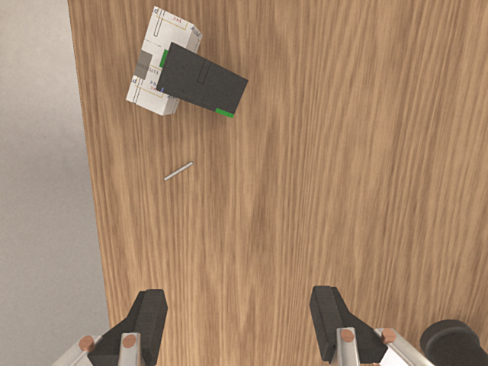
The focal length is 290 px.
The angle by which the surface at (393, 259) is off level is 0°.
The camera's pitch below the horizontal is 73°.
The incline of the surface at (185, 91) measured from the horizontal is 39°.
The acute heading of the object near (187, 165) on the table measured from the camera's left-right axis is 31°.
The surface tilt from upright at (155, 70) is 90°.
